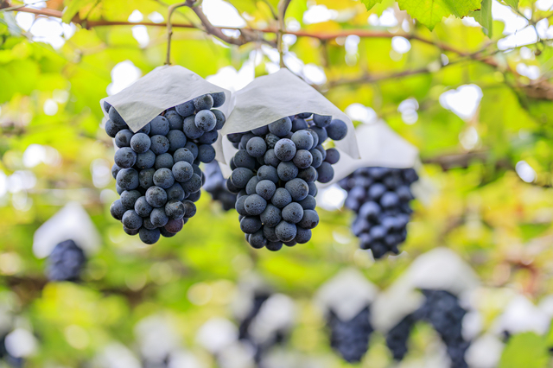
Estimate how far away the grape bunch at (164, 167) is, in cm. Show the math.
Edge pixels: (223, 92), (125, 232)
Physical size ≈ 19.1 cm
Size in pixels = sqrt((223 - 125)^2 + (232 - 92)^2) = 171 px
Focal length ≈ 1280 px
Depth = focal length * physical size / size in pixels = 1280 * 19.1 / 171 = 143.0 cm
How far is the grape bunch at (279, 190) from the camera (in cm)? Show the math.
Edge pixels: (287, 116), (287, 246)
Physical size ≈ 14.7 cm
Size in pixels = 246 - 116 = 130 px
Depth = focal length * physical size / size in pixels = 1280 * 14.7 / 130 = 144.7 cm
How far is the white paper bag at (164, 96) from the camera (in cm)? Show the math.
Edge pixels: (102, 110), (228, 89)
Physical size ≈ 14.3 cm
Size in pixels = sqrt((228 - 102)^2 + (110 - 89)^2) = 128 px
Depth = focal length * physical size / size in pixels = 1280 * 14.3 / 128 = 143.0 cm
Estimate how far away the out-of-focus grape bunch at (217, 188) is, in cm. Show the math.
Edge pixels: (205, 163), (231, 209)
Physical size ≈ 7.4 cm
Size in pixels = sqrt((231 - 205)^2 + (209 - 163)^2) = 53 px
Depth = focal length * physical size / size in pixels = 1280 * 7.4 / 53 = 178.7 cm
